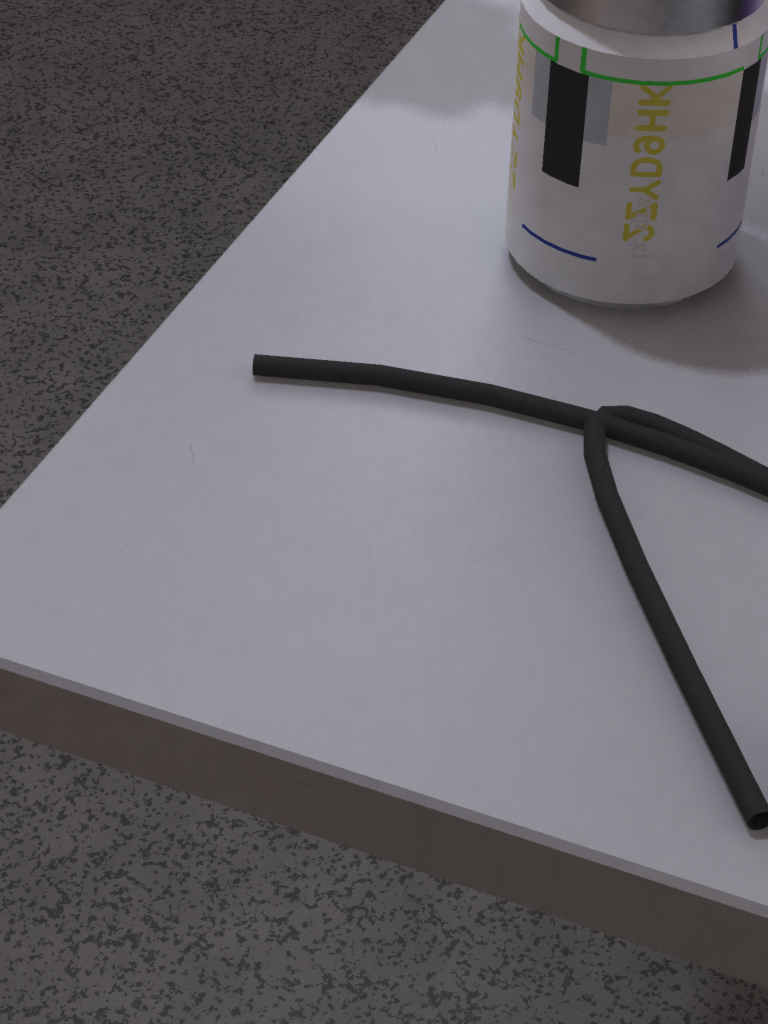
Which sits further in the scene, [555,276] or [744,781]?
[555,276]

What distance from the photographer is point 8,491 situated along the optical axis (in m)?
1.740

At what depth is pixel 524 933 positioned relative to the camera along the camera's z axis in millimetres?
1383

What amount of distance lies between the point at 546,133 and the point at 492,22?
0.209 m

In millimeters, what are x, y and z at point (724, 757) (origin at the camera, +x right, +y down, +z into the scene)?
(87, 63, 501)

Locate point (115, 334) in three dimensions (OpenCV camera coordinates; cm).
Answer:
(-26.4, -17.5, 192.5)

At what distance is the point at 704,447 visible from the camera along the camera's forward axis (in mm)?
597

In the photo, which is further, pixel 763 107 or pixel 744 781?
pixel 763 107

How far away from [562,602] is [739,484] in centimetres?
7.7

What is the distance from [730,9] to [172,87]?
1.779 meters

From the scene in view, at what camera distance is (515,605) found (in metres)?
0.551

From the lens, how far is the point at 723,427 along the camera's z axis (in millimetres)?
615

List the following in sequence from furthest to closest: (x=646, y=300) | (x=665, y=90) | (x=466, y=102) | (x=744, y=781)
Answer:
(x=466, y=102), (x=646, y=300), (x=665, y=90), (x=744, y=781)

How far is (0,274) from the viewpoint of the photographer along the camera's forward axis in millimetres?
2001

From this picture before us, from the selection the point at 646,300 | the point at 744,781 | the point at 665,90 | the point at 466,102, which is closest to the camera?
the point at 744,781

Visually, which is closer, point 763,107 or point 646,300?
point 646,300

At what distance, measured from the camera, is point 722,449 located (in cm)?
59.5

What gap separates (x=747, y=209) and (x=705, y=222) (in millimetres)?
78

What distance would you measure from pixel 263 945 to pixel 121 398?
0.824m

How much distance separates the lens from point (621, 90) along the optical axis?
60.5 centimetres

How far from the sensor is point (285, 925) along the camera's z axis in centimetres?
138.5

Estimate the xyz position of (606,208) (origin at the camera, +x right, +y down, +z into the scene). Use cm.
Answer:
(7.2, -9.8, 63.3)

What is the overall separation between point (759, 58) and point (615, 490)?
150 mm
